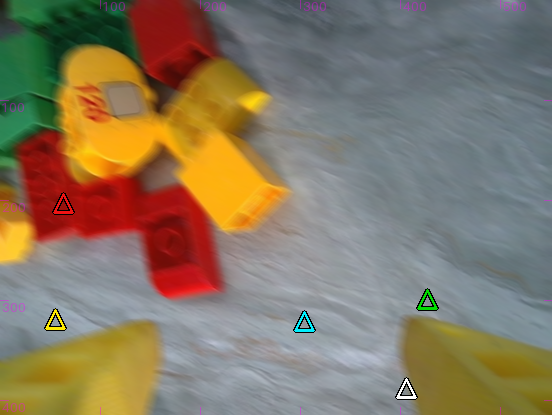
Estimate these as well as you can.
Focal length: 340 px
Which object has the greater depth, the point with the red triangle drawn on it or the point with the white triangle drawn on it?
the point with the red triangle drawn on it
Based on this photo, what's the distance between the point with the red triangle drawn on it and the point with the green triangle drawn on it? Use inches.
~8.2 inches
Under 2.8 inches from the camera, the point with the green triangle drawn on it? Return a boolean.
false
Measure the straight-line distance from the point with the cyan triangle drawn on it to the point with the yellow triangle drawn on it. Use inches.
~7.1 inches
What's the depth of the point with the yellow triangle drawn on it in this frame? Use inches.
~9.1 inches
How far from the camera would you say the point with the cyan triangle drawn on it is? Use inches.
~6.9 inches
